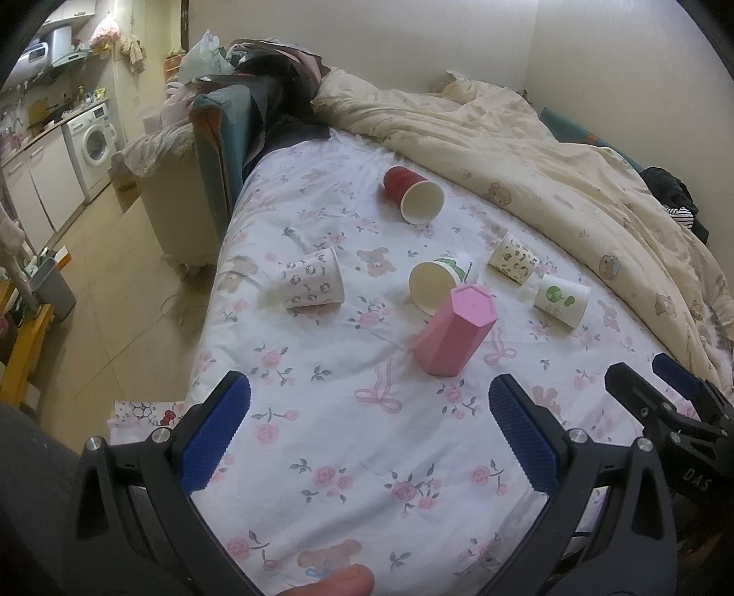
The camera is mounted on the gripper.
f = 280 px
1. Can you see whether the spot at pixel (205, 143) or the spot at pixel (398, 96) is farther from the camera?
the spot at pixel (398, 96)
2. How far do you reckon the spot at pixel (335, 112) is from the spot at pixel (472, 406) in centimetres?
97.9 centimetres
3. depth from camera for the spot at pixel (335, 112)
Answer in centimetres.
84.4 centimetres
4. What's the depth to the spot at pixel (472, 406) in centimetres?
27.5 centimetres
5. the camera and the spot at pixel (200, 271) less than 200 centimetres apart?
yep
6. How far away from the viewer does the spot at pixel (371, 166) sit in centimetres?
62.4 centimetres
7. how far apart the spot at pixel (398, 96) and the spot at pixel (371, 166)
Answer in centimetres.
79.9 centimetres
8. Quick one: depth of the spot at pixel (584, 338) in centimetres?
34.6 centimetres
